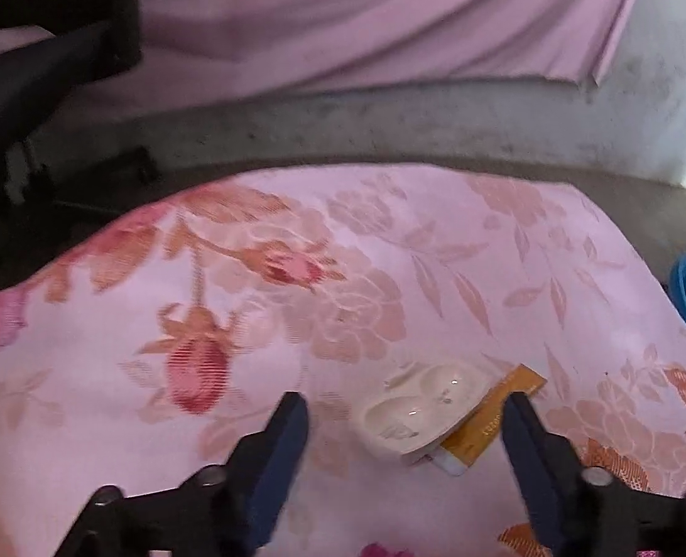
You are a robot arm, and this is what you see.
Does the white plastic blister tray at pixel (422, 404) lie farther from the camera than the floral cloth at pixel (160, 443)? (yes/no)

yes

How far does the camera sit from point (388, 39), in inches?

30

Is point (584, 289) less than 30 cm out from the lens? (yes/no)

yes

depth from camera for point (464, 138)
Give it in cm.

112

